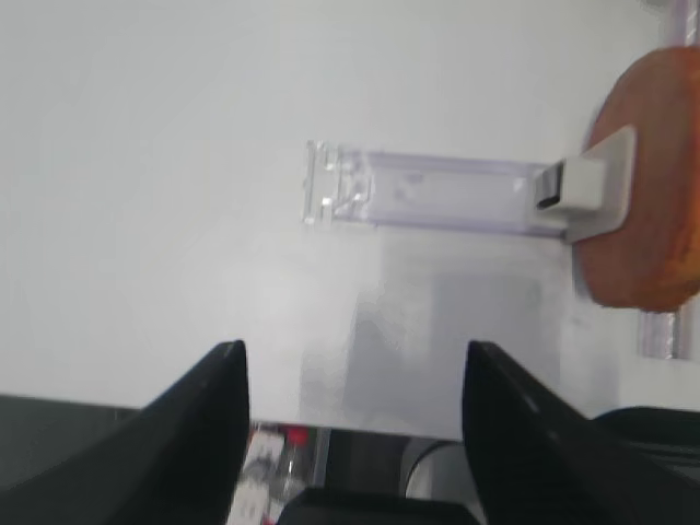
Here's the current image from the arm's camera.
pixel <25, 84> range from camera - 10.6 in
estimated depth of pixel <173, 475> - 3.0 in
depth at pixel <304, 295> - 10.1 in
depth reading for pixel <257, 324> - 10.1 in
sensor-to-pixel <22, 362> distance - 10.2 in
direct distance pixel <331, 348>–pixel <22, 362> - 5.9 in
